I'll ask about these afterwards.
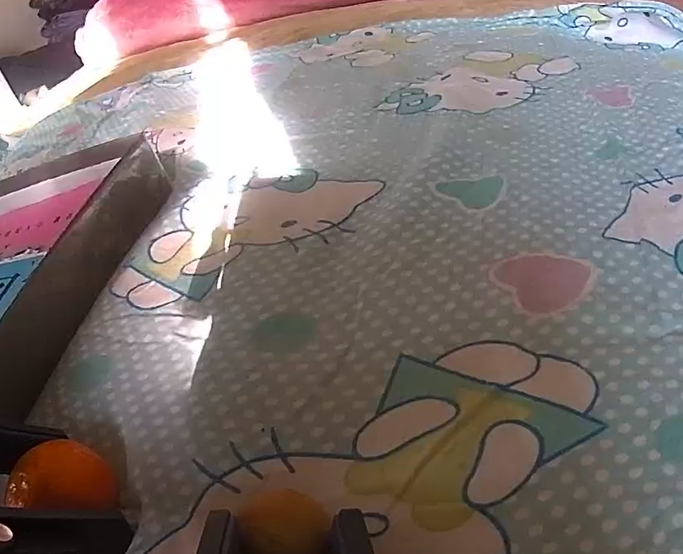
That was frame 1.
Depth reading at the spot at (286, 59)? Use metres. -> 0.445 meters
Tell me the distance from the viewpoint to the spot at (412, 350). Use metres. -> 0.160 meters
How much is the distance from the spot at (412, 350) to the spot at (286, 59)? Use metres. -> 0.368 meters
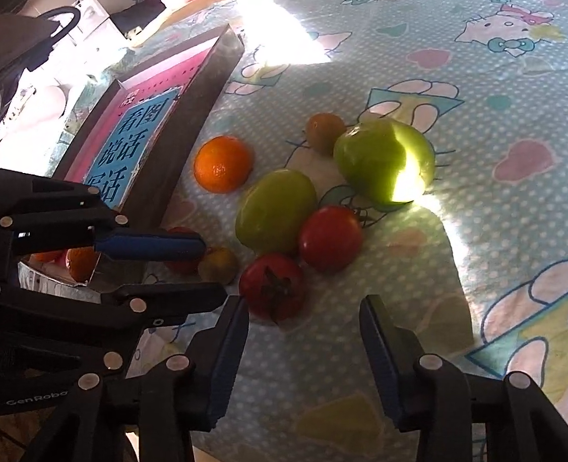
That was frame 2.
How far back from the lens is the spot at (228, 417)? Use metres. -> 0.133 meters
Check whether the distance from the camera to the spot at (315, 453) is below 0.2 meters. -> yes
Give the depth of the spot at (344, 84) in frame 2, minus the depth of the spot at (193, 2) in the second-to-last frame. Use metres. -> -0.489 meters
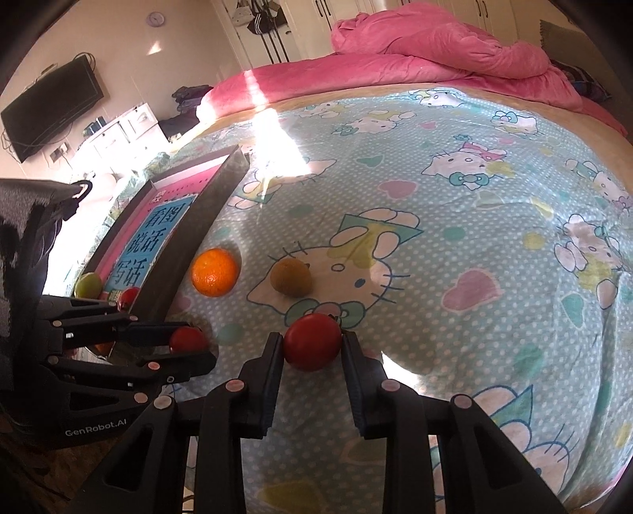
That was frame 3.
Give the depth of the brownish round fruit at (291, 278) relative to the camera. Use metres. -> 0.159 meters
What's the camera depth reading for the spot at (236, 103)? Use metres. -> 0.652 meters
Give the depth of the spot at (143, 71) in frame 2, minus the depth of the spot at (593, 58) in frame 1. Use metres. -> 0.055 meters
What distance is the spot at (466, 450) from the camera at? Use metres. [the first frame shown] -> 0.129 meters
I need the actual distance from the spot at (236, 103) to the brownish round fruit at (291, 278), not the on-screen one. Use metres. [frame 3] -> 0.819 meters
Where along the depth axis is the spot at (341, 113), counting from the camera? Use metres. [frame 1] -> 0.320 meters
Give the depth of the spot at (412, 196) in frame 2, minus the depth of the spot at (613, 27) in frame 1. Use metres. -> -0.213 meters
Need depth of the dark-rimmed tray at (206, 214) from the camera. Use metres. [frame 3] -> 0.241 meters
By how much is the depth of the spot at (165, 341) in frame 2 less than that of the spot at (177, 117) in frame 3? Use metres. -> 1.186 meters
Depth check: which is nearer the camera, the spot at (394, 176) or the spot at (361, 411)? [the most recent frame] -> the spot at (361, 411)
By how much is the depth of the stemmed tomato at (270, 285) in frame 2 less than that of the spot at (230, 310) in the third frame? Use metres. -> 0.045 meters
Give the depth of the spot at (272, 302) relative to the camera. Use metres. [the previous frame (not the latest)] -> 0.129 meters
